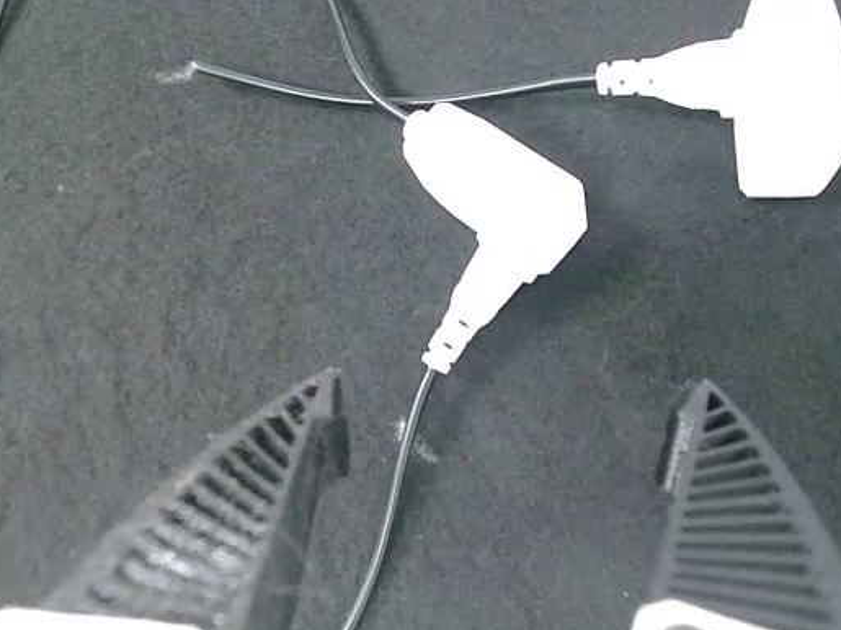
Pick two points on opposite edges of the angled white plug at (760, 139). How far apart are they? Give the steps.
Physical span ≈ 4.5 cm
Edge pixels: (715, 41), (786, 196)
Span in pixels = √((786 - 715)² + (196 - 41)²) = 170 px
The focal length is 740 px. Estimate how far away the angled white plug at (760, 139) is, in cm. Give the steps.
Depth = focal length × physical span / span in pixels = 740 × 4.5 / 170 = 19.6 cm
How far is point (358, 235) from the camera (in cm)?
22.6
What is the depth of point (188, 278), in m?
0.23
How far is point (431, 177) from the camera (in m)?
0.21
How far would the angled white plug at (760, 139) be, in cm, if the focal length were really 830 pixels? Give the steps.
Depth = focal length × physical span / span in pixels = 830 × 4.5 / 170 = 22.0 cm
